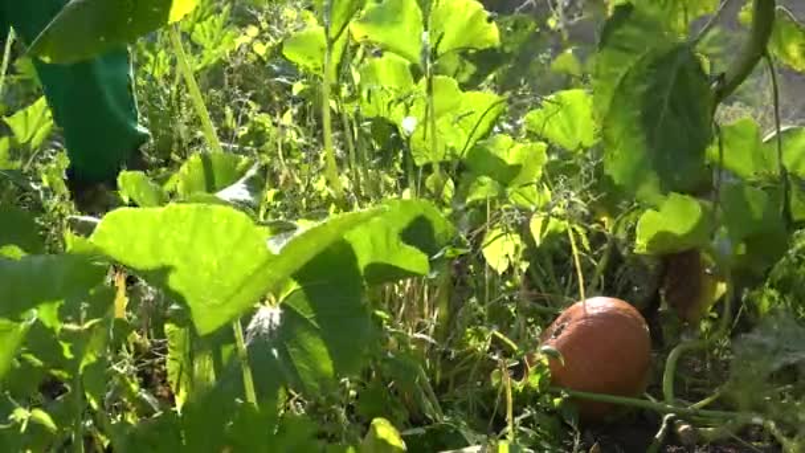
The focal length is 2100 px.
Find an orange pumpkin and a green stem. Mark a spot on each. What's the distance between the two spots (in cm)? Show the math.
Orange pumpkin: at (600, 351), depth ~ 332.1 cm
Green stem: at (657, 405), depth ~ 325.1 cm
Offset across the image ~ 11.4 cm
Depth offset = 332.1 - 325.1 = 7.0 cm
Distance = sqrt(offset across the image**2 + depth offset**2) = sqrt(11.4**2 + 7.0**2) = 13.4 cm
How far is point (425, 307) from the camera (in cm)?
338.6
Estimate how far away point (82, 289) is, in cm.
267.0
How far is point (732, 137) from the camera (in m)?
3.517
